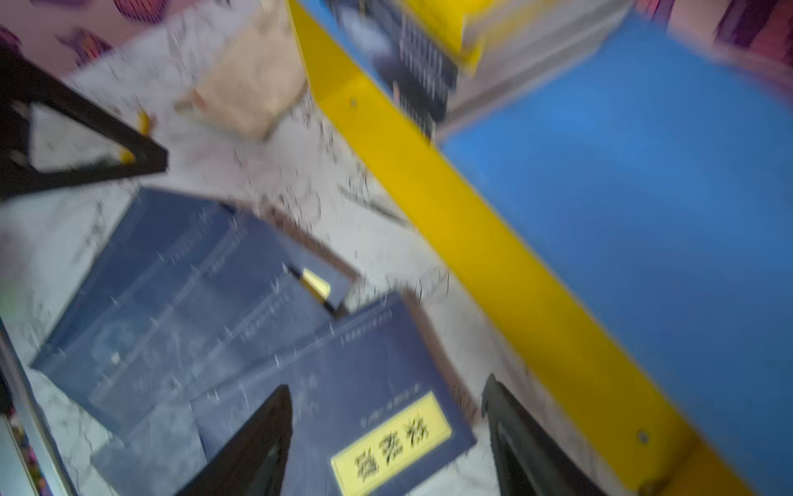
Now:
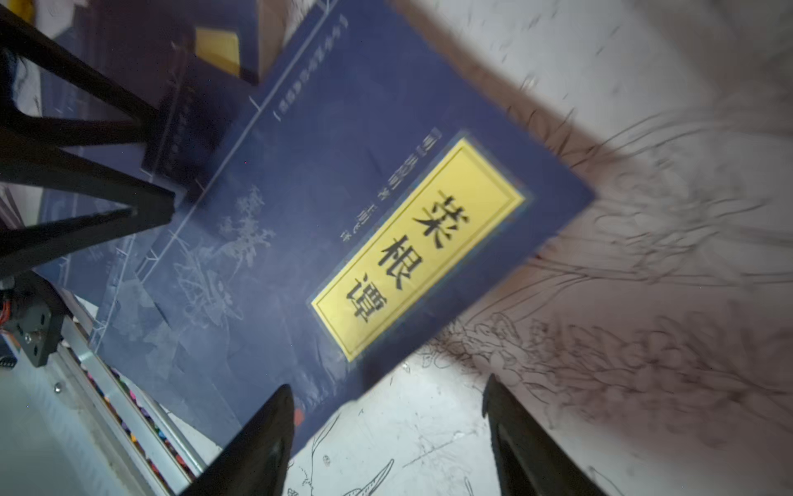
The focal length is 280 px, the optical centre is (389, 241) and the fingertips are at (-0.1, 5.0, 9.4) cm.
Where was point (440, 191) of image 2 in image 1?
[418, 413]
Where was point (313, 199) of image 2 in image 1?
[348, 395]
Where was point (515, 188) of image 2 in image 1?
[449, 425]
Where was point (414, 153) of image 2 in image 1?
[408, 390]
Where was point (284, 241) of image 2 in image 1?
[324, 414]
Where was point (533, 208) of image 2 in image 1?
[454, 438]
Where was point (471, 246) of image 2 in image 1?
[427, 449]
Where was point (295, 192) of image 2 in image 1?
[339, 387]
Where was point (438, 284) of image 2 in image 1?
[409, 467]
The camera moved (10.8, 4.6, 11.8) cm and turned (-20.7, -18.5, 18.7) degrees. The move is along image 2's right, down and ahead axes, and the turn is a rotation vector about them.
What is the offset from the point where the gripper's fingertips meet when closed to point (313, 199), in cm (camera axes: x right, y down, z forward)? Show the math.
In image 1: (348, 395)
Lens distortion: small
With the camera's turn undone = (348, 395) rotated by (20.7, 18.5, -18.7) degrees = (470, 274)
Shift in x = 470 - 313 = 157 px
Pixels from centre = 470 - 389 = 81 px
Depth = (focal length * move right - pixels from centre * move ahead) / shift = (280 * 10.8 - 81 * 11.8) / 157 = (3024 - 955.8) / 157 = 2068.2 / 157 = 13.2 cm
Right of the camera ≈ -3.6 cm
Down from the camera ≈ -1.8 cm
From the fingertips = (right, down, depth) - fingertips = (-3.6, -1.8, 13.2) - (-0.1, 5.0, 9.4) = (-3.5, -6.8, 3.8) cm
Between the fingers? no
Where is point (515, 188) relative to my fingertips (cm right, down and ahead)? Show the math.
In image 1: (449, 425)
Lens distortion: small, but non-square pixels can throw off triangulation
Estimated depth ≈ 9.2 cm
Right of the camera = (x - centre x) * depth / focal length = (515 - 389) * 9.2 / 280 = 4.1 cm
Down from the camera = (y - centre y) * depth / focal length = (188 - 241) * 9.2 / 280 = -1.7 cm
From the fingertips = (right, down, depth) - fingertips = (4.1, -1.7, 9.2) - (-0.1, 5.0, 9.4) = (4.2, -6.7, -0.2) cm
Between the fingers? no
